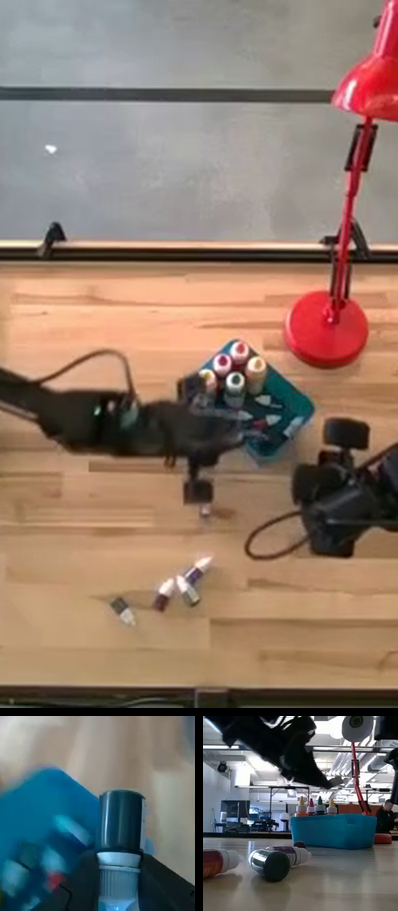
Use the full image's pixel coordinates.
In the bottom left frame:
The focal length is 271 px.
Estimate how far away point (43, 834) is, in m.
0.266
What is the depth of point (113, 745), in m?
0.347
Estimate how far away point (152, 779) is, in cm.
30.0
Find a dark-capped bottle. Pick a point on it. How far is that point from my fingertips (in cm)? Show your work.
Where the fingertips would meet: at (125, 868), depth ≈ 11.0 cm
Dark-capped bottle: at (119, 838), depth ≈ 9.8 cm
Forward = object depth - fingertip depth = 9.8 - 11.0 = -1.2 cm
Right of the fingertips ≈ -0.3 cm
Down from the fingertips ≈ -1.2 cm
Distance = √(forward² + right² + down²) = √((-1.2)² + (-0.3)² + (-1.2)²) = 1.7 cm
